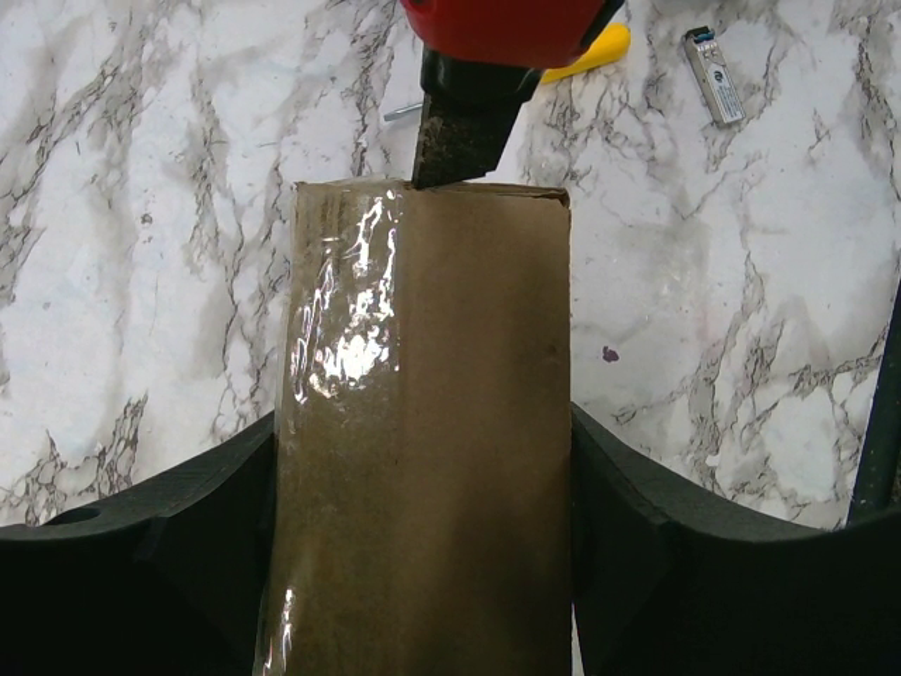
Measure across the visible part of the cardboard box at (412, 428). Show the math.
Actual size ≈ 5.9 cm
Edges: (279, 428), (569, 428)
Size in pixels = 569 - 279 = 290 px
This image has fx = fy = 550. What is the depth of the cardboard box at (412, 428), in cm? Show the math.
Distance from the camera = focal length × actual size / size in pixels = 550 × 5.9 / 290 = 11.2 cm
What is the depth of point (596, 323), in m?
0.302
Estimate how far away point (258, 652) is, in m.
0.104
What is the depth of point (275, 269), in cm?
31.3
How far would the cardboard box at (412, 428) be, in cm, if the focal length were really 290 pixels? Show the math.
Distance from the camera = focal length × actual size / size in pixels = 290 × 5.9 / 290 = 5.9 cm
